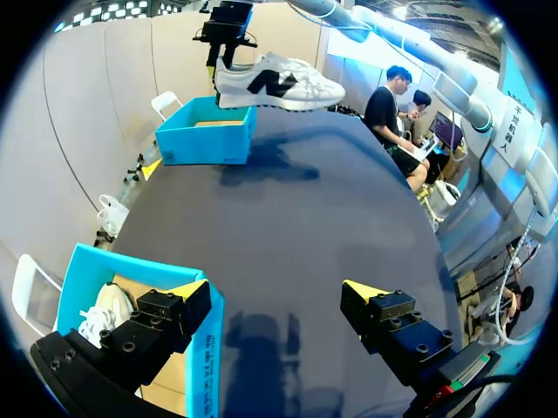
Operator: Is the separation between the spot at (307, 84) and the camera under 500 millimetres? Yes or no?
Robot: yes
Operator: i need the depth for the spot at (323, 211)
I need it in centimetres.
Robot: 47.6
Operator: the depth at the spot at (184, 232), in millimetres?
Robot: 400
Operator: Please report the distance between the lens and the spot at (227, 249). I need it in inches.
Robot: 15.2
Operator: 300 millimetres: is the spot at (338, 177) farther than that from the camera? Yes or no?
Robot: yes
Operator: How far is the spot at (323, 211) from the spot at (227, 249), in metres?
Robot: 0.259
